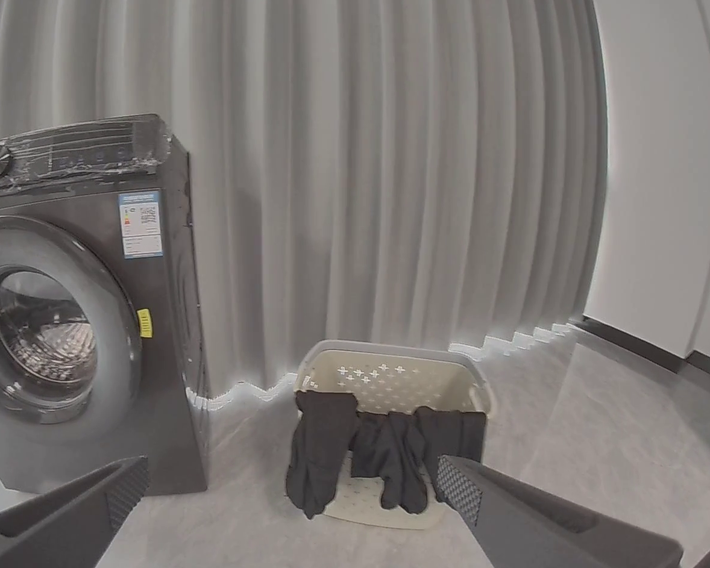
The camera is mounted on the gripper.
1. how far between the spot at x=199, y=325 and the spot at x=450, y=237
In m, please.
0.998 m
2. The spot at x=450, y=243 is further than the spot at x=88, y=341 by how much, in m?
0.774 m
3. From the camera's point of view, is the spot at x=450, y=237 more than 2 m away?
no
